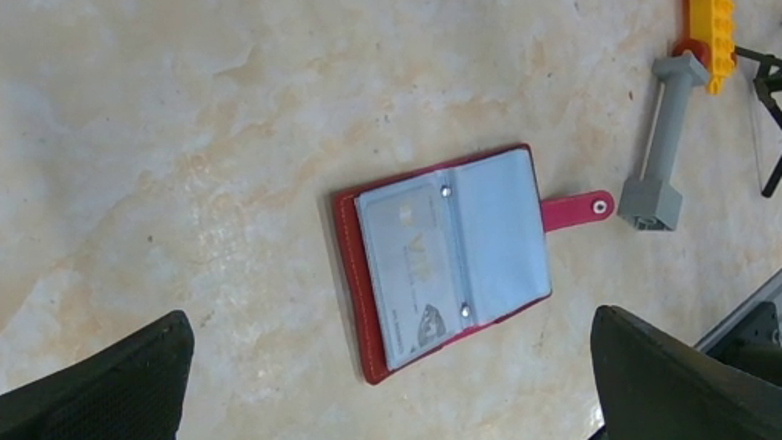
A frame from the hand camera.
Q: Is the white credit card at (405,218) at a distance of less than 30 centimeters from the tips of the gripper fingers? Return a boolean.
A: true
